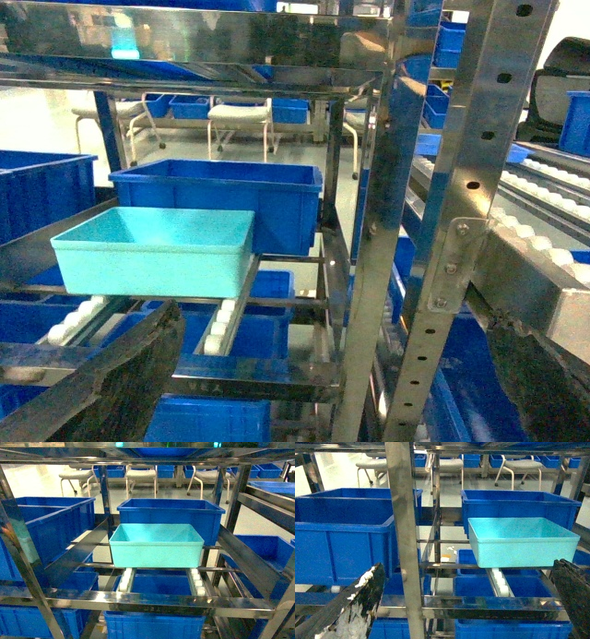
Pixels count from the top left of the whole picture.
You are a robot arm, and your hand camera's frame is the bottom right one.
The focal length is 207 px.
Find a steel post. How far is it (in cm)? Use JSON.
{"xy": [404, 538], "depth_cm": 40.0}
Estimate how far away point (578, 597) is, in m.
0.084
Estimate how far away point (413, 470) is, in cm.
34.4
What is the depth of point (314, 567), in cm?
51.6
